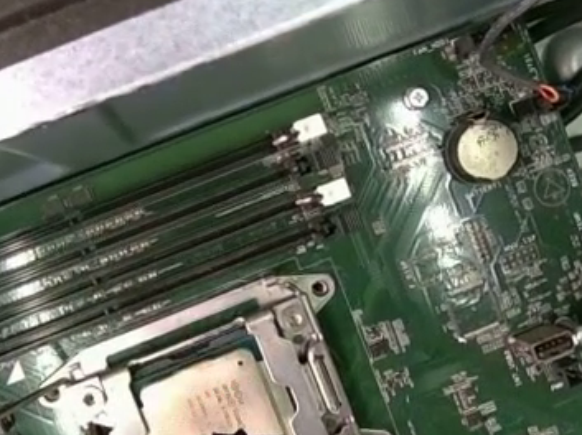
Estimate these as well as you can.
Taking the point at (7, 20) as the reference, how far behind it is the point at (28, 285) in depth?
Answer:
14.2 cm
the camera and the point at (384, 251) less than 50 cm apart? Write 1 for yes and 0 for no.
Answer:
1
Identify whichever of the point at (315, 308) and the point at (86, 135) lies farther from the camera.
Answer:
the point at (315, 308)
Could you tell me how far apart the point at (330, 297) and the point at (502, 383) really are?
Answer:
6.5 cm
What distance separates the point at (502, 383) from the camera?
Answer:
22.8 cm
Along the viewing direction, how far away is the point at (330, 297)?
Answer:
21.8 cm
